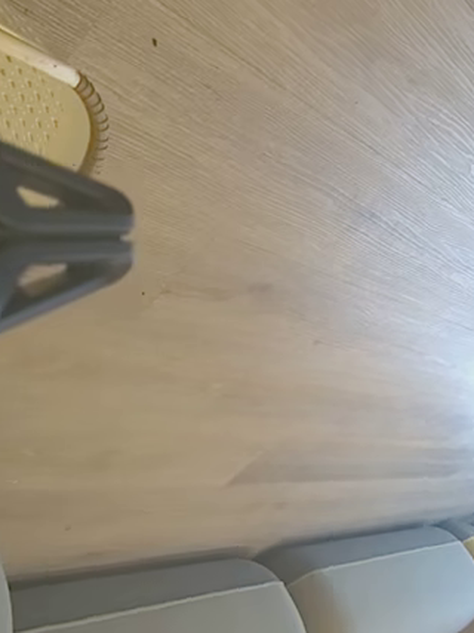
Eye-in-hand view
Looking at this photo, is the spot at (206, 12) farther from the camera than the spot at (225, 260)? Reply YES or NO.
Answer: NO
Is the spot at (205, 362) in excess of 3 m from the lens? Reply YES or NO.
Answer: NO
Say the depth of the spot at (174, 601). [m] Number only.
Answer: 1.6
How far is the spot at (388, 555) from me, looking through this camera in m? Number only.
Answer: 2.3
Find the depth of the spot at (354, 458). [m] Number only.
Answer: 1.8
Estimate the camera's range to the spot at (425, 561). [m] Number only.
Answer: 2.5
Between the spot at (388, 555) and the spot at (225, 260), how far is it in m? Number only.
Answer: 1.7
